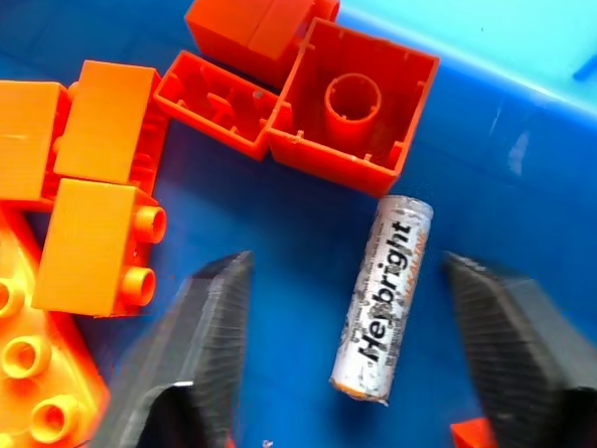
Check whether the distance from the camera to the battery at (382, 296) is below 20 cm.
Yes

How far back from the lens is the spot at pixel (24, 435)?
9.4 cm

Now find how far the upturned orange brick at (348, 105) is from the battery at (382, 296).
5.2 cm

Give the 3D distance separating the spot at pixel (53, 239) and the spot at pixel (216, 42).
6.9 cm

